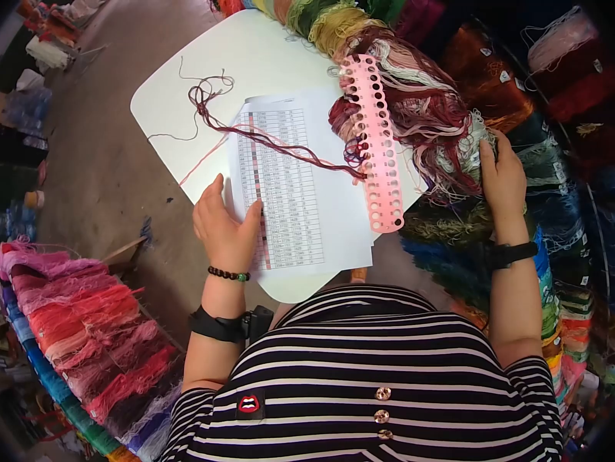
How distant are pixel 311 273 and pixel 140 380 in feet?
2.644

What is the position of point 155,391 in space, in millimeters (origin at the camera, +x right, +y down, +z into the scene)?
(-572, 612, 604)

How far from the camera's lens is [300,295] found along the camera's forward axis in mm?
379

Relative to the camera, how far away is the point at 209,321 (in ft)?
0.971

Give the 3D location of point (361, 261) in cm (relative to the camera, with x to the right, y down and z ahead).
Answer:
(8.8, 5.0, 37.7)

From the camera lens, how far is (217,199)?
0.321 meters

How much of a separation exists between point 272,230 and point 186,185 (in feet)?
0.570

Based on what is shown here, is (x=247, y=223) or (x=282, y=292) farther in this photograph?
(x=282, y=292)

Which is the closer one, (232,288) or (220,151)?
(232,288)

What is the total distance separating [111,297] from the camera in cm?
74.0

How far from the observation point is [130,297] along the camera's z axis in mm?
863

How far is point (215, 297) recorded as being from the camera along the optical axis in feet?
0.977

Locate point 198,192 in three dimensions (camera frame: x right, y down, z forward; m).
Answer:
(-0.183, -0.066, 0.364)

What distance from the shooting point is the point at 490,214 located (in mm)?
302

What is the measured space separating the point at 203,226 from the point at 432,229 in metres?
0.507

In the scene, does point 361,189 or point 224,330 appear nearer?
point 224,330

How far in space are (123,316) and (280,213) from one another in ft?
3.031

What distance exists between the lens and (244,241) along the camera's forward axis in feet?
1.056

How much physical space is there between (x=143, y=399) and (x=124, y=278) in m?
1.148

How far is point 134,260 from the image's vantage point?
1.318 m

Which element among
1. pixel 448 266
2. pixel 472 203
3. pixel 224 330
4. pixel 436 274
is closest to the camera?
pixel 224 330

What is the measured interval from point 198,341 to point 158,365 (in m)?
0.728

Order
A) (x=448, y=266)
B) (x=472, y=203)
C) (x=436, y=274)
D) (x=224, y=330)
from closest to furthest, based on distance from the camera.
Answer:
(x=224, y=330)
(x=472, y=203)
(x=448, y=266)
(x=436, y=274)
